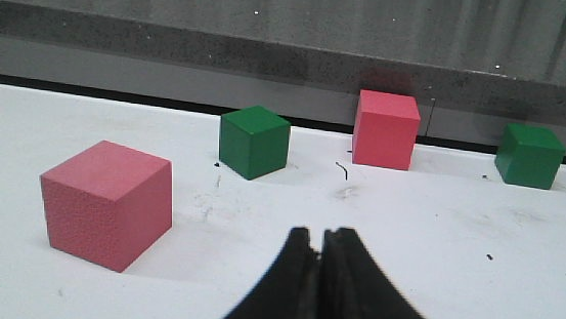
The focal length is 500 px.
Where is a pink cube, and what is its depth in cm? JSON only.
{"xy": [387, 127], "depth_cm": 50.2}
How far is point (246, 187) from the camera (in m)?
0.457
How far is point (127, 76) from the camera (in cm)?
57.4
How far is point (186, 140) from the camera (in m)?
0.520
